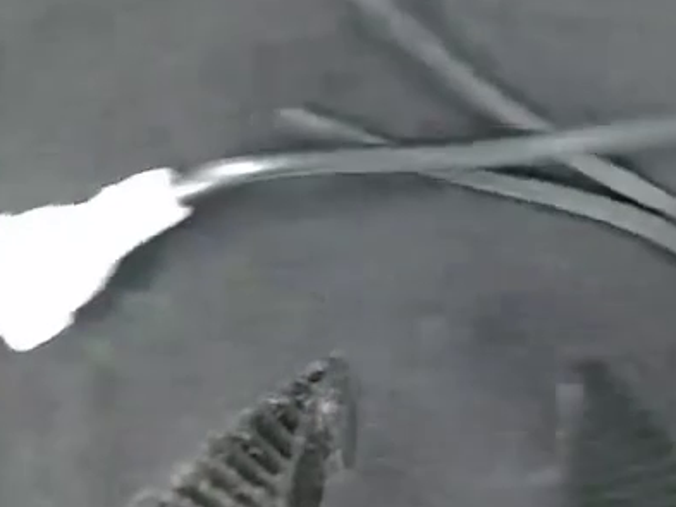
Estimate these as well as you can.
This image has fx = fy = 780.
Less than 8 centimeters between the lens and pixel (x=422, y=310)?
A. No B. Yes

A.

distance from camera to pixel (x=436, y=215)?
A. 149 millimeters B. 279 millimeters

A.

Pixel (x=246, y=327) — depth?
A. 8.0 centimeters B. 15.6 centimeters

B.

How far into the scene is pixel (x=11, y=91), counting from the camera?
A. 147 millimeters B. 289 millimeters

A.

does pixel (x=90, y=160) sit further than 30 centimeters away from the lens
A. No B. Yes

A.

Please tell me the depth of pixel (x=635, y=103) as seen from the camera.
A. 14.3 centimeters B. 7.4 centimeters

A.

